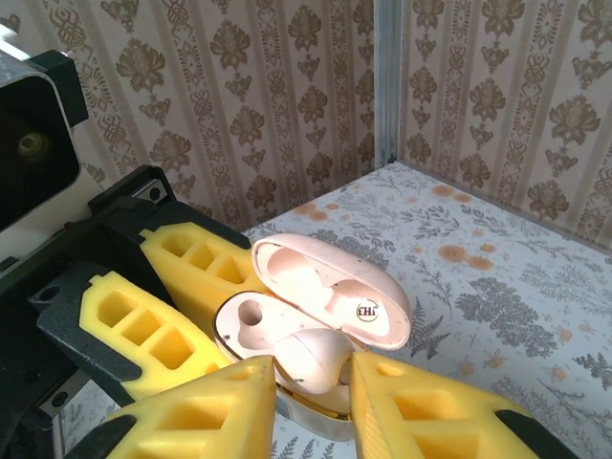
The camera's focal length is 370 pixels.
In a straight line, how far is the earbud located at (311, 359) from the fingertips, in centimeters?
1.3
